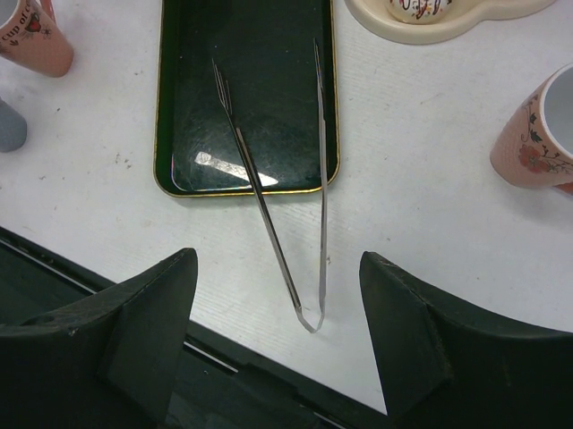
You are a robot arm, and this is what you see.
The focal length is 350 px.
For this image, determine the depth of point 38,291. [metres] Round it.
0.37
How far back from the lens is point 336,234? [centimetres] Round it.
34
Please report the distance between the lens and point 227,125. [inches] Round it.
14
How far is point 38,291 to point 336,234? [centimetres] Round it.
31
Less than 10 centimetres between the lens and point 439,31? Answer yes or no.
no
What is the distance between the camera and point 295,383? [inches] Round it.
13
